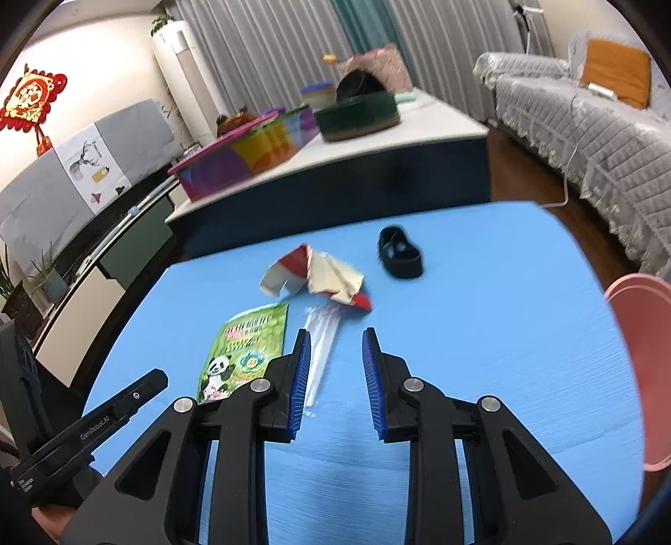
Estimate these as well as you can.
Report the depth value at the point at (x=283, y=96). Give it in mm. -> 1767
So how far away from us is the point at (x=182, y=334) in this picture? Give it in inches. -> 12.3
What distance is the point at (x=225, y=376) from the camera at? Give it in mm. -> 218
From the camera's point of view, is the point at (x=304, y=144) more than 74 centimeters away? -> no
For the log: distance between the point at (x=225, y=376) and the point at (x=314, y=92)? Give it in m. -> 0.836
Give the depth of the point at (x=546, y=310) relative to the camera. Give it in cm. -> 16.7
